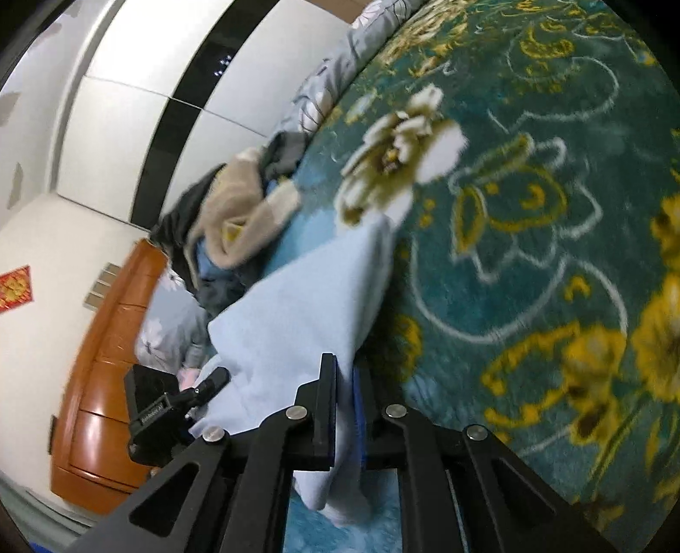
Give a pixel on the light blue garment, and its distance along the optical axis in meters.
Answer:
(296, 307), 0.158 meters

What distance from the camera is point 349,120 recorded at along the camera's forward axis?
34.2cm

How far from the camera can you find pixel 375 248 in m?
0.14

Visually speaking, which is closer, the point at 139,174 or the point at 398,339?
the point at 398,339

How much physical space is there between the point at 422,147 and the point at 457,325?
0.422ft

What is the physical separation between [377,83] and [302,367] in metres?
0.37

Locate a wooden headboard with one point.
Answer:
(107,376)

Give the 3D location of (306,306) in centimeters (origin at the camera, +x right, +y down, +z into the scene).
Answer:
(-1.9, 1.7, 15.1)

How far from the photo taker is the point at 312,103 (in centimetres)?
45.7

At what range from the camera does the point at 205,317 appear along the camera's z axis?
0.71m

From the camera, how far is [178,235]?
51.9cm

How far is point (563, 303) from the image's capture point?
6.9 cm

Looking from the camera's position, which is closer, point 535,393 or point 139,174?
point 535,393

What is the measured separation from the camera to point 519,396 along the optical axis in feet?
0.24

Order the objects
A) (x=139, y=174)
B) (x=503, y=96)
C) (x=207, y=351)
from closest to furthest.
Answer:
1. (x=503, y=96)
2. (x=207, y=351)
3. (x=139, y=174)

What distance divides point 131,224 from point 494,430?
8.099ft

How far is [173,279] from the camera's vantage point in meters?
1.04

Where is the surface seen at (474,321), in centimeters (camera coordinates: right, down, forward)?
(5.7, 1.8, 10.1)

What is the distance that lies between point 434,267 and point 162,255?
1852mm
